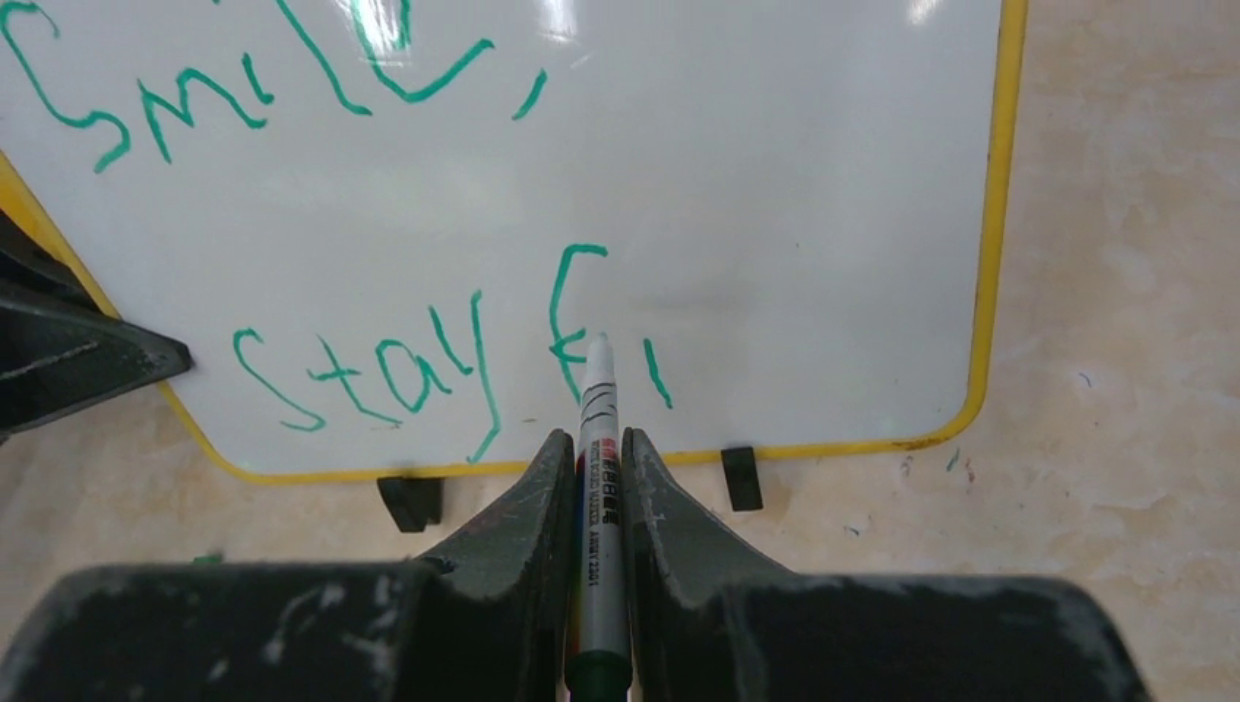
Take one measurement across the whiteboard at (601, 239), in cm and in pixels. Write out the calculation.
Physical span ≈ 35.0 cm
Opposite edges: (63, 239), (997, 239)
Span in pixels = 997 - 63 = 934 px
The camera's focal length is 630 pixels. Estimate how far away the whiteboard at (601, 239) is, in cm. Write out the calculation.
Depth = focal length × physical span / span in pixels = 630 × 35.0 / 934 = 23.6 cm
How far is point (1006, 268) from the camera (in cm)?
28.7
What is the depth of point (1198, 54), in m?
0.30
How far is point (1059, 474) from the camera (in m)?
0.25
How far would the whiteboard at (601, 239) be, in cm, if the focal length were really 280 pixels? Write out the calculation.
Depth = focal length × physical span / span in pixels = 280 × 35.0 / 934 = 10.5 cm
